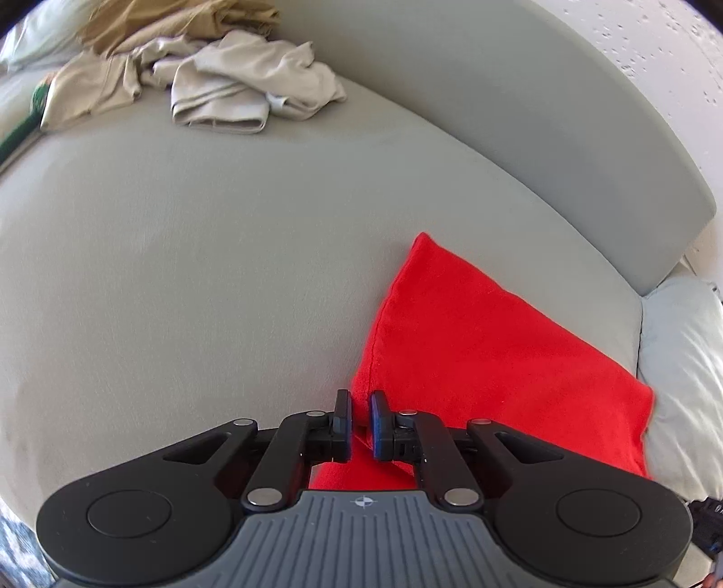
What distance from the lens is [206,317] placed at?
0.194 metres

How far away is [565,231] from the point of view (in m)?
0.402

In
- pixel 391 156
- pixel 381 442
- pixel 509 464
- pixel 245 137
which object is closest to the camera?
pixel 509 464

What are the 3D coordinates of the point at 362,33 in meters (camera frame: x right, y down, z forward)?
(-0.004, -0.411, 0.357)

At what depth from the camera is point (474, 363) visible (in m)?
0.225

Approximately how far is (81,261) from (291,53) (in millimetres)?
304

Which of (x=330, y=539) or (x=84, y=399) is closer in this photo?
(x=330, y=539)

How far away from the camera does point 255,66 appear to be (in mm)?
259

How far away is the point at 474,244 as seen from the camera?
313mm

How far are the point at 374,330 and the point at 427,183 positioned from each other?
0.635 ft

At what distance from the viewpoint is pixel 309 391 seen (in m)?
0.199

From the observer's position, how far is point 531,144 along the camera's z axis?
0.387 meters

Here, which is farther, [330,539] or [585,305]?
[585,305]

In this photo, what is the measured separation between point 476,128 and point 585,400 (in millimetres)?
375

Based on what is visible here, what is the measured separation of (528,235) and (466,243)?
4.45 inches

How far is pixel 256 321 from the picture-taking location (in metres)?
0.206

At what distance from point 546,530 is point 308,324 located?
191mm

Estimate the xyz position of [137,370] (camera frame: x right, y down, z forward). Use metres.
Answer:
(-0.133, 0.031, 0.162)

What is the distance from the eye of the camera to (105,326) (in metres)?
0.163

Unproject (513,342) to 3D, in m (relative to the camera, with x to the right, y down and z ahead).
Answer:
(0.115, 0.019, 0.243)

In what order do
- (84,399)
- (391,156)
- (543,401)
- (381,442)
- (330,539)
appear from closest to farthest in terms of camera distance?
(330,539) < (381,442) < (84,399) < (543,401) < (391,156)

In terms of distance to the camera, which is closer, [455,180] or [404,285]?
[404,285]

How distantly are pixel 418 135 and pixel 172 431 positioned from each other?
0.393 meters
